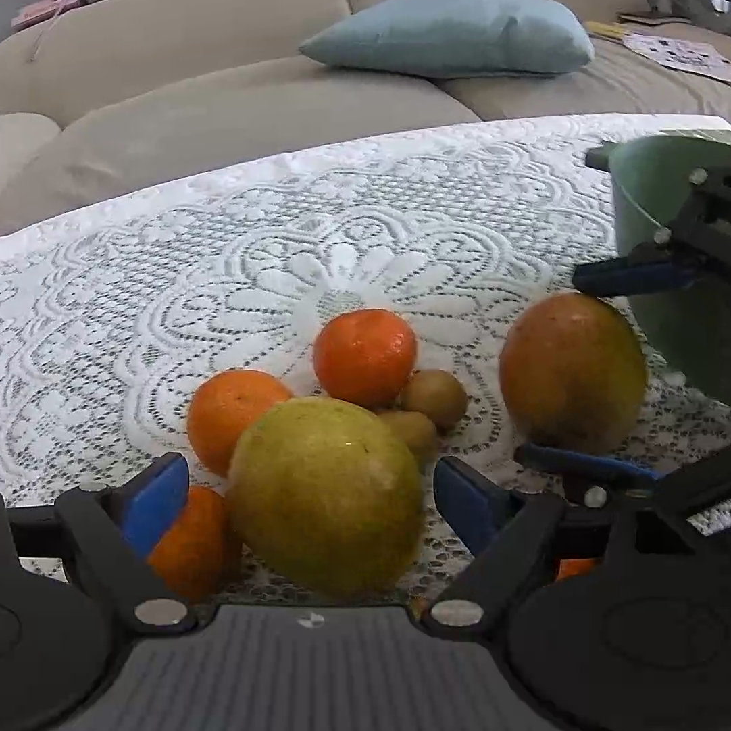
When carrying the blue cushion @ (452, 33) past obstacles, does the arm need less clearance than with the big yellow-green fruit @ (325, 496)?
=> No
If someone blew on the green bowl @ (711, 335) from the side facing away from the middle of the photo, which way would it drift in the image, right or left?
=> Left
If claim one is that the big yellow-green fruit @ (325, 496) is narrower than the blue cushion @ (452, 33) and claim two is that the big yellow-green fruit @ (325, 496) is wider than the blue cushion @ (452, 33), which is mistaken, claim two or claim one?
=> Claim two
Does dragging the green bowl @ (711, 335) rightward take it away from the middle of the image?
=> Yes
